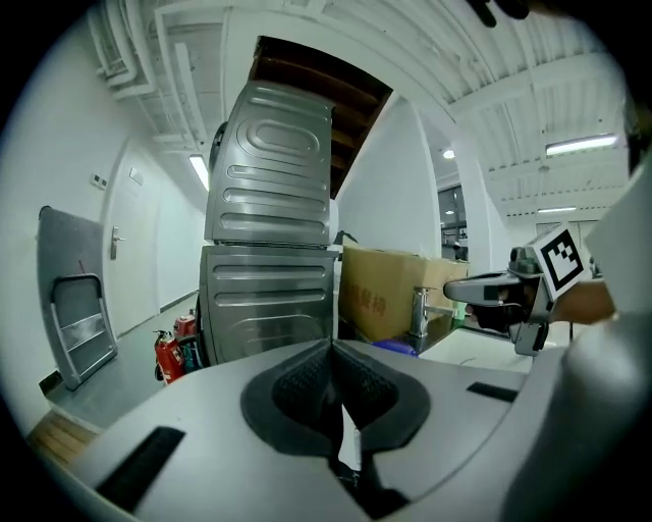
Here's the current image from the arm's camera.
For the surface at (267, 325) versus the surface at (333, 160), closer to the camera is the surface at (267, 325).
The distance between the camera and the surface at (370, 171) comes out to 154 centimeters.
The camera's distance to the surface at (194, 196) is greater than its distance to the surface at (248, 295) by 214 centimeters.
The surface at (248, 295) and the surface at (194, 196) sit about 384 centimeters from each other.
